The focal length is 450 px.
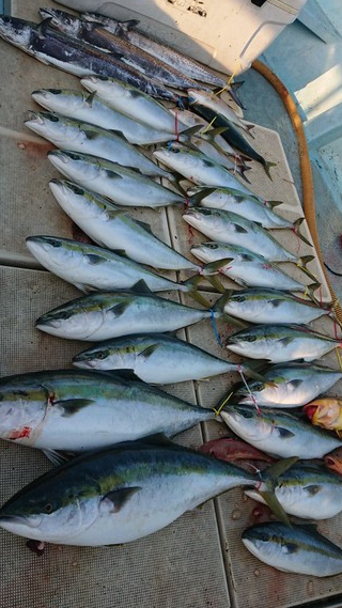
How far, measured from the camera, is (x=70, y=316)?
2063mm

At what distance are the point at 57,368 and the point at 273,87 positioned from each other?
4.20 meters

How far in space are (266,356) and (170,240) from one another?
0.92 m

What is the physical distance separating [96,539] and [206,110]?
3.19m

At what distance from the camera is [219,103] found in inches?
148

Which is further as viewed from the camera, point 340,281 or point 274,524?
point 340,281

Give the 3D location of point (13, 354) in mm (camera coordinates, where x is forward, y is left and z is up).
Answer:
(2022, 700, -221)

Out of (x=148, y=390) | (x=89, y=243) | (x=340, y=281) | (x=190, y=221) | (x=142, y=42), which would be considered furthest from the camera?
(x=340, y=281)

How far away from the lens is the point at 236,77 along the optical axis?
469cm

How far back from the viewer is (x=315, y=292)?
349 centimetres

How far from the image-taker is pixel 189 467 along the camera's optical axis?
1.92m

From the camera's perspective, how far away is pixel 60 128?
101 inches

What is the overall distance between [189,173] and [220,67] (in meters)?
1.53

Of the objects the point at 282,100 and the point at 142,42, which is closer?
the point at 142,42

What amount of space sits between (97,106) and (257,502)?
2.48 m

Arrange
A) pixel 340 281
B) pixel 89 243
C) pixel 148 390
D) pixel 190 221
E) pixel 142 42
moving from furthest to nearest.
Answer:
pixel 340 281 > pixel 142 42 > pixel 190 221 > pixel 89 243 > pixel 148 390

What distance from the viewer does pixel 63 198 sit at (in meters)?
2.35

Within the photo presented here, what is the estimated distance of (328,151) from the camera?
5120 mm

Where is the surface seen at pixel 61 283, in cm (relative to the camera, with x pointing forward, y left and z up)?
(230, 56, 10)

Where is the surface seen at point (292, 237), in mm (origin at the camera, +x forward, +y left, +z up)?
(3697, -990, 543)

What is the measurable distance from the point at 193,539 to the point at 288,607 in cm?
59

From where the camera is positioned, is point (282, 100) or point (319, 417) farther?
point (282, 100)

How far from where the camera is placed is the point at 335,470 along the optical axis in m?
2.60
